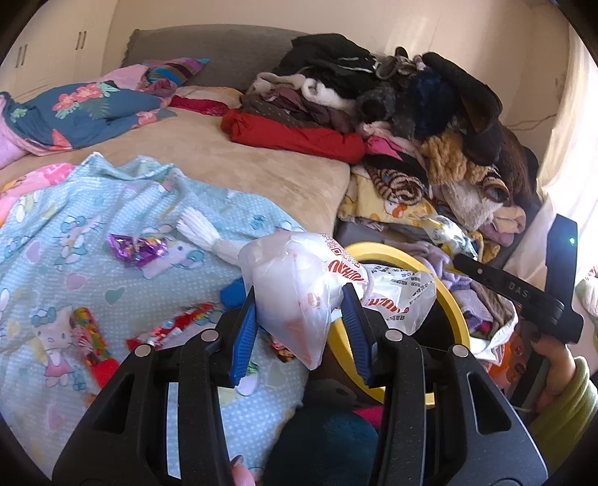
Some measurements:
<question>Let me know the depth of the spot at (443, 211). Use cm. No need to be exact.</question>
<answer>I'd estimate 80 cm.</answer>
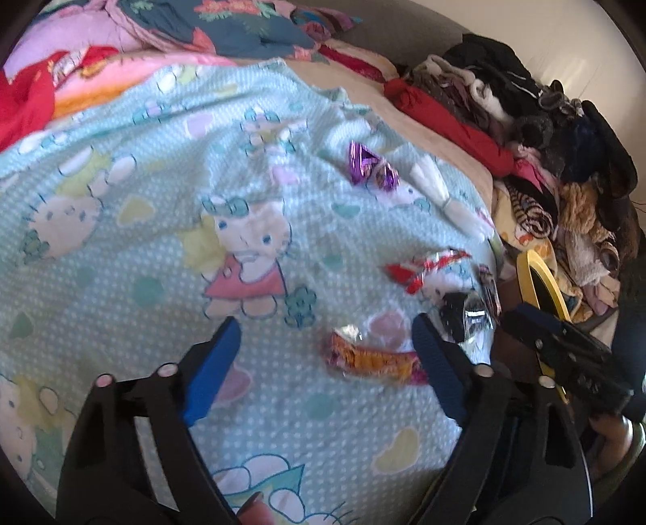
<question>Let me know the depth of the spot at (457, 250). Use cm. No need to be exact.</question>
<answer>I'd estimate 22 cm.</answer>
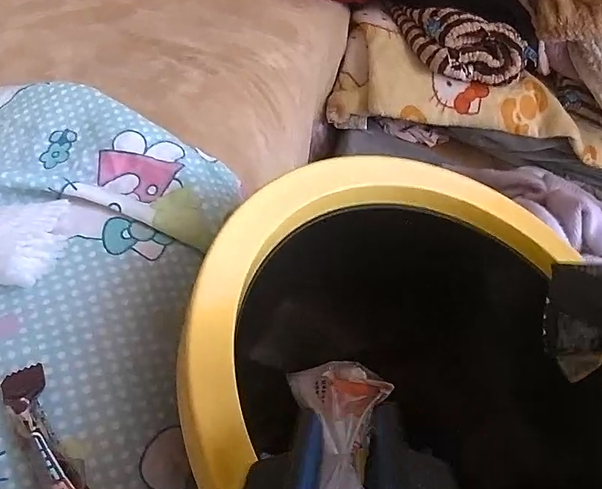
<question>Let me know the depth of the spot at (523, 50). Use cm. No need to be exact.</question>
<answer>I'd estimate 63 cm.</answer>
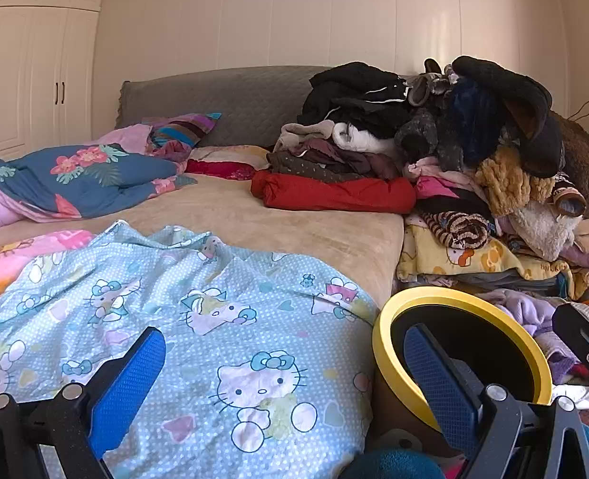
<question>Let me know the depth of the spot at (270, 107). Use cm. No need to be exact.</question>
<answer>I'd estimate 153 cm.</answer>
